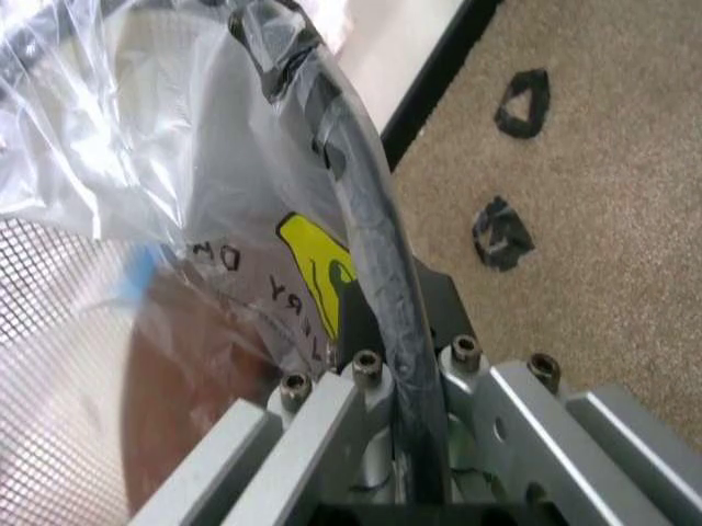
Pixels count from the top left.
distance from camera to the surface at (305, 483): 6.0 centimeters
distance camera to the surface at (475, 230): 42.6 centimeters
larger camera distance the surface at (389, 70) or the surface at (303, 242): The surface at (389, 70)
